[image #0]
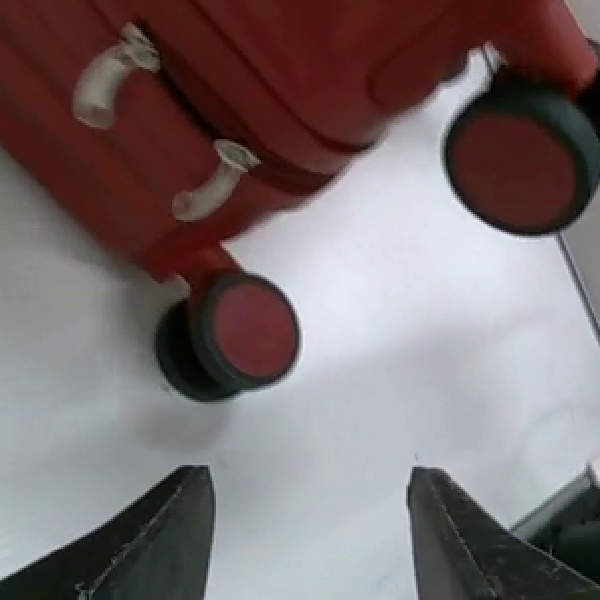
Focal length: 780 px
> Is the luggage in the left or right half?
left
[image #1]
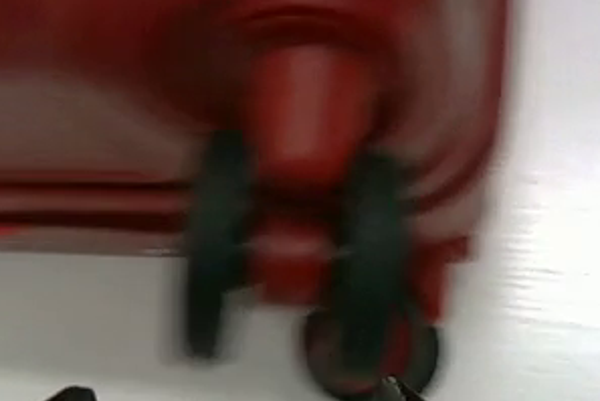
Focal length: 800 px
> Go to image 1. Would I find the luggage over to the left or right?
left
